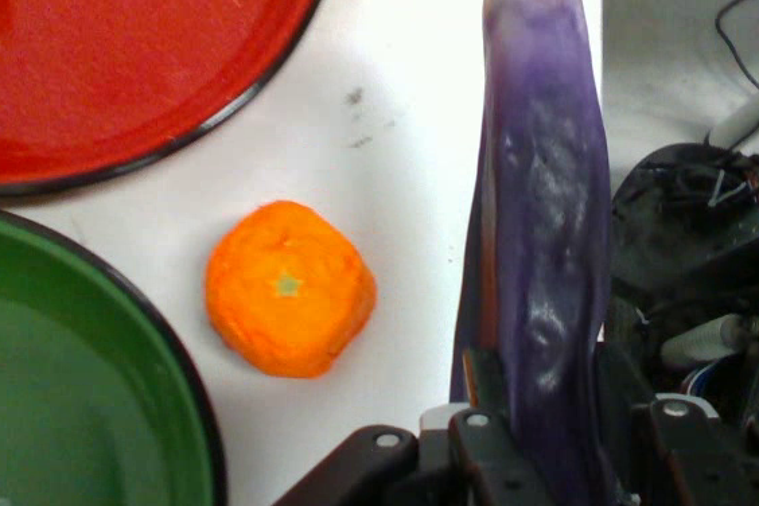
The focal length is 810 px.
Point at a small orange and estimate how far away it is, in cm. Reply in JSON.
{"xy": [288, 307], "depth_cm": 27.0}
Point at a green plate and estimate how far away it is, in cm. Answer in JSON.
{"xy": [66, 448], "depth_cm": 29.2}
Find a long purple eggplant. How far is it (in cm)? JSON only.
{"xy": [545, 245], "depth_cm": 18.2}
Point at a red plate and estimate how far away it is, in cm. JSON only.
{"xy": [106, 71], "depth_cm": 31.5}
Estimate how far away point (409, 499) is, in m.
0.143
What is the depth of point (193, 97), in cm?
31.3
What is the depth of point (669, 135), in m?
0.945
